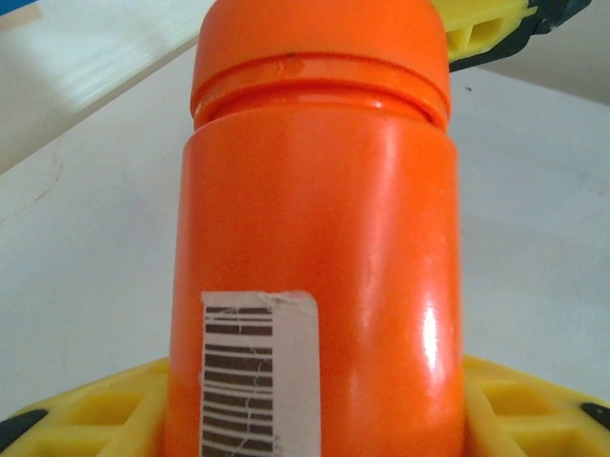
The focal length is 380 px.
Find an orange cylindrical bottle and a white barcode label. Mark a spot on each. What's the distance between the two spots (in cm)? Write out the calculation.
Orange cylindrical bottle: pixel (318, 171), depth ≈ 5.3 cm
White barcode label: pixel (261, 340), depth ≈ 5.2 cm
Difference in the image plane ≈ 2.5 cm
Depth difference = 5.3 - 5.2 = 0.1 cm
Total distance = √(difference in the image plane² + depth difference²) = √(2.5² + 0.1²) = 2.5 cm
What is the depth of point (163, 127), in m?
0.472
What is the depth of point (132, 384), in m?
0.069
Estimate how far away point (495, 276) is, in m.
0.347
